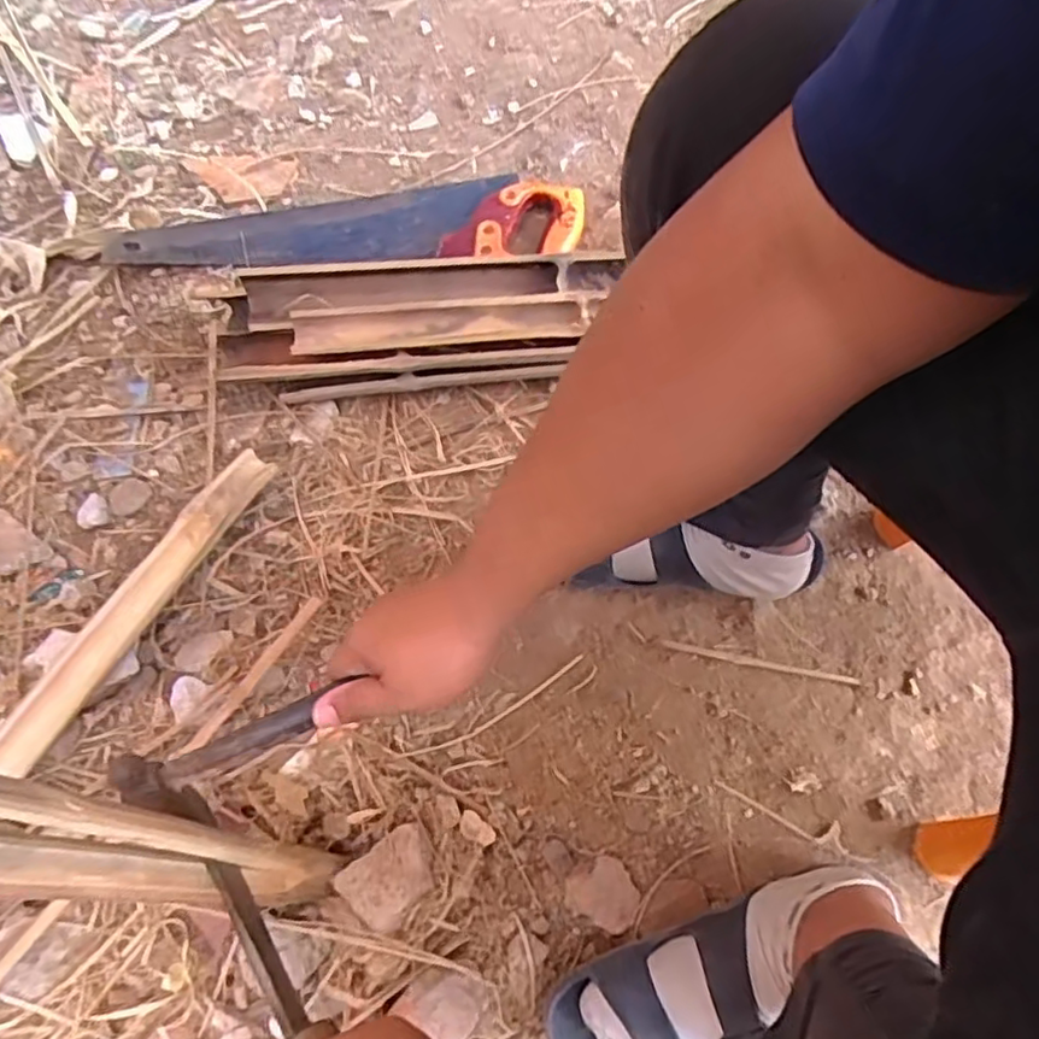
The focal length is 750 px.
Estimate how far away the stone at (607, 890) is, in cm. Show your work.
Edges: (607, 855), (607, 934)
Real size ≈ 6.1 cm
Size in pixels = 934 − 855 = 79 px
Depth = focal length × real size / size in pixels = 750 × 6.1 / 79 = 57.9 cm
